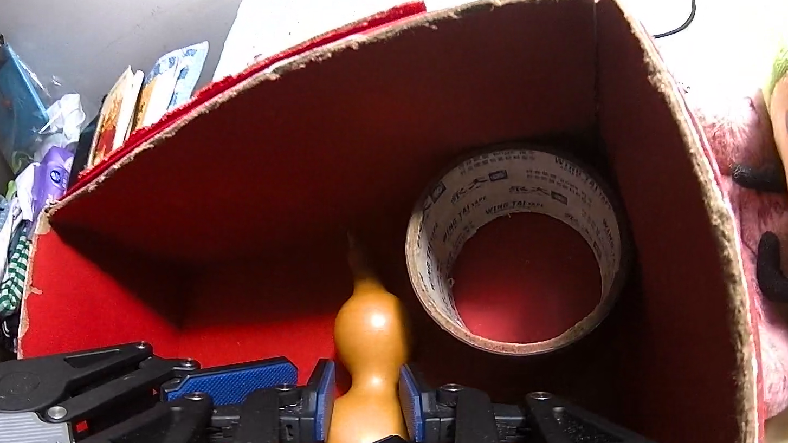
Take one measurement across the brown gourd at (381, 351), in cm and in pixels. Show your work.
True size ≈ 2.9 cm
Edge pixels: (335, 348), (408, 354)
Apparent size = √((408 − 335)² + (354 − 348)²) = 73 px
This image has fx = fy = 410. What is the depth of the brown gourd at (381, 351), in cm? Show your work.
Distance = focal length × true size / apparent size = 410 × 2.9 / 73 = 16.3 cm
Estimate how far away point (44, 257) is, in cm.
18.7
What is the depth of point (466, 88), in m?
0.119
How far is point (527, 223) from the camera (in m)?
0.193
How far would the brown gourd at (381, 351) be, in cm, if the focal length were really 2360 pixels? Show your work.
Distance = focal length × true size / apparent size = 2360 × 2.9 / 73 = 93.8 cm
